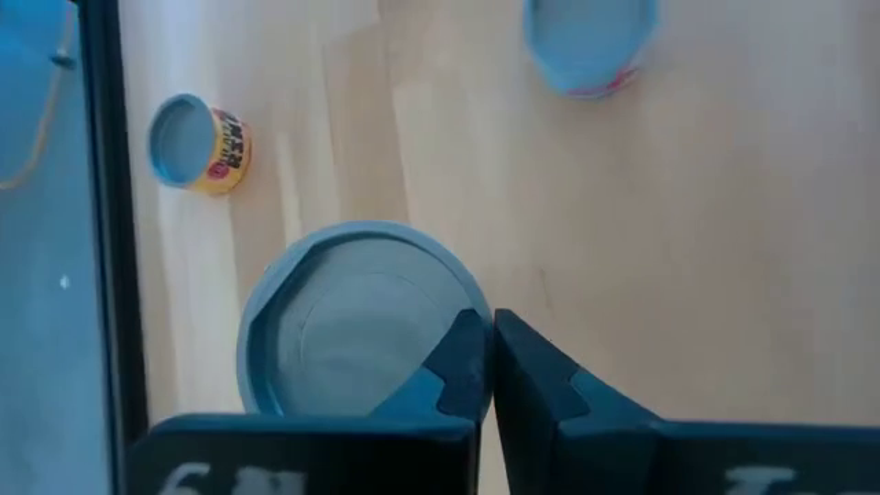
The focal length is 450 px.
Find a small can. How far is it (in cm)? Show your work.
Position in the image: (200, 136)
Endpoints: (151, 125), (245, 172)
Apparent span = sqrt((245 - 151)^2 + (172 - 125)^2) = 105 px
Actual span: about 7.4 cm
Depth = focal length * actual span / apparent span = 450 * 7.4 / 105 = 31.7 cm
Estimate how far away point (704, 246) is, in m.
0.226
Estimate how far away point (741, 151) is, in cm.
22.2
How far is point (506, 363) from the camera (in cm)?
8.5
